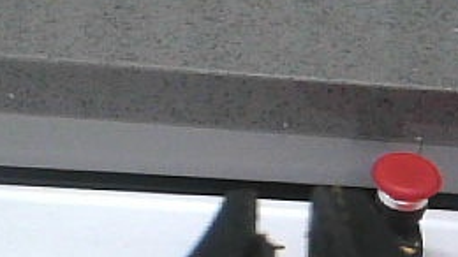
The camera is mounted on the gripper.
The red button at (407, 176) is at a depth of 48.4 centimetres.
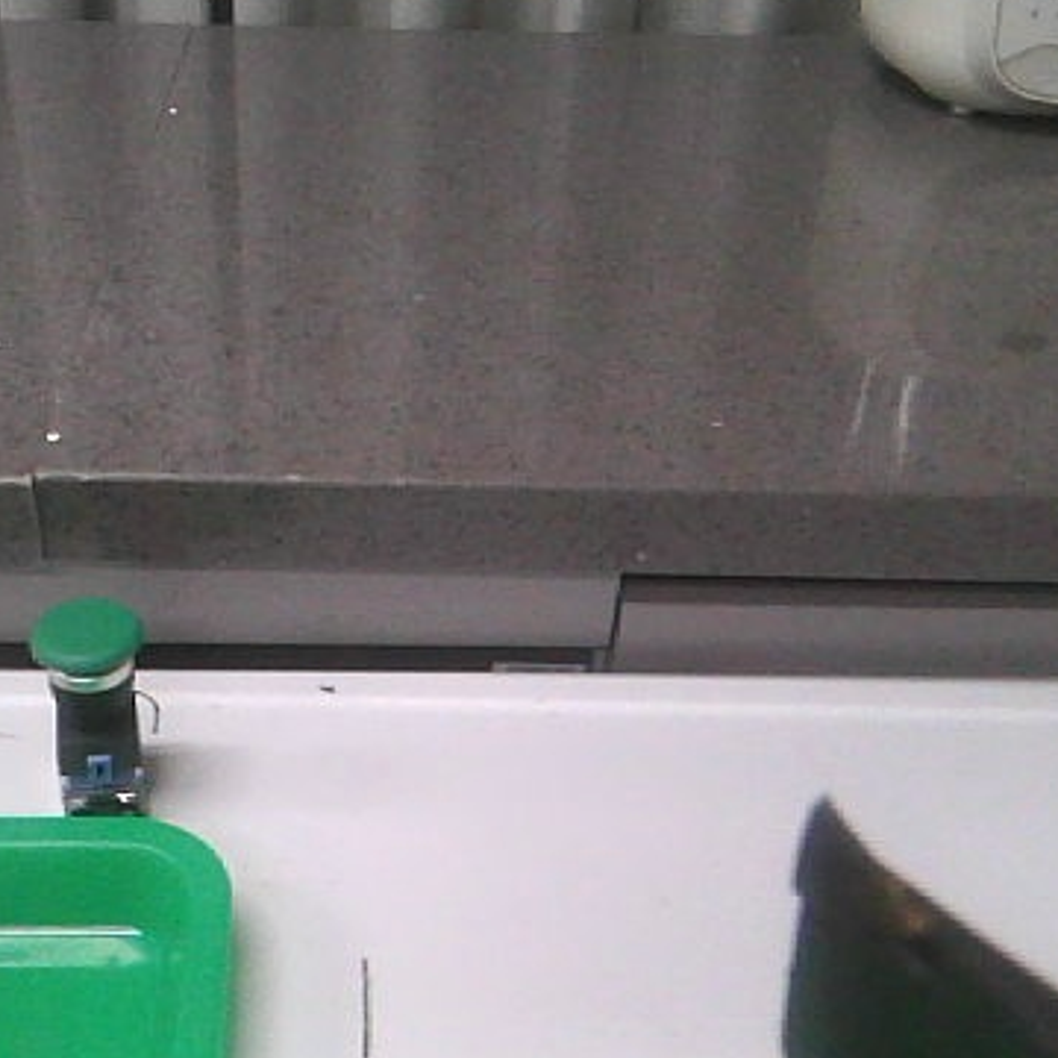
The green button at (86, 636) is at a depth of 49.1 centimetres.
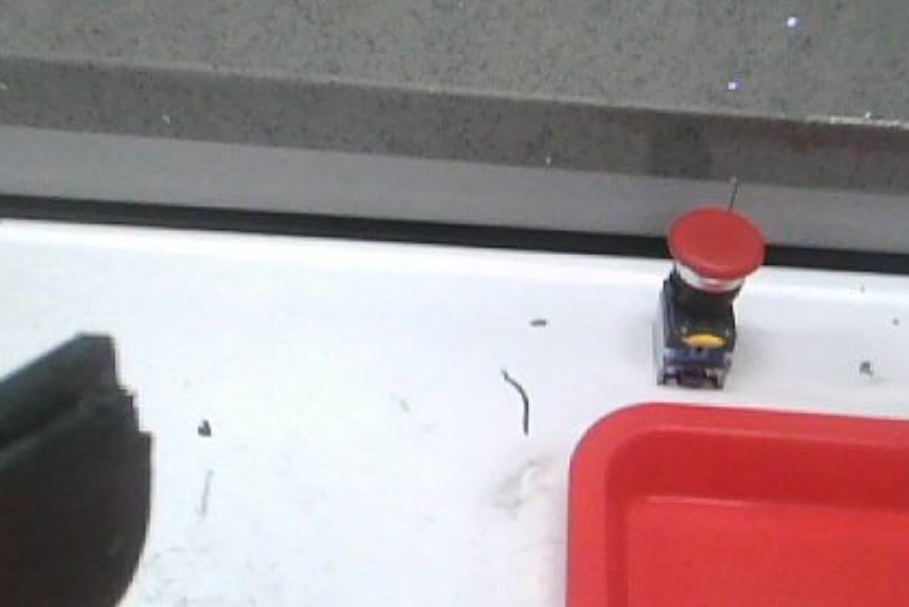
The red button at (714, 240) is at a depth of 43.0 centimetres.
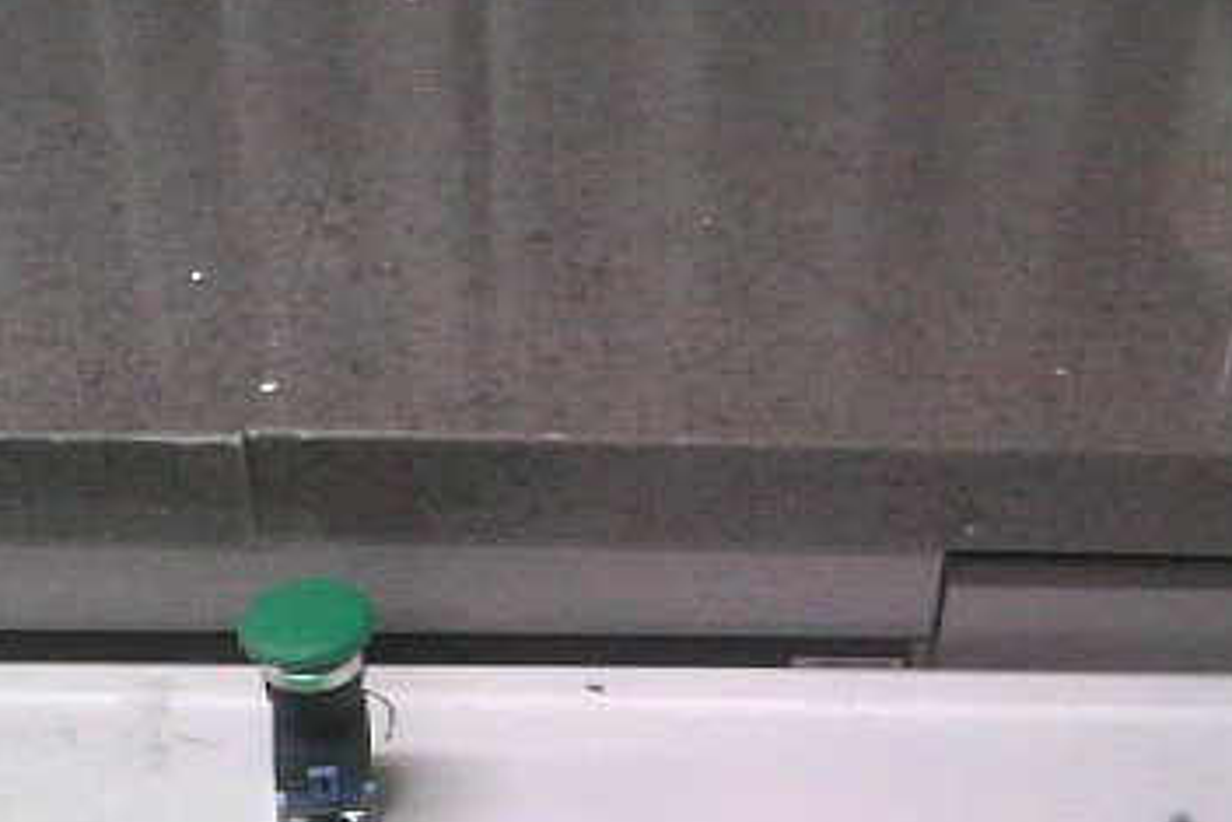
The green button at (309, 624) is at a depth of 49.1 centimetres.
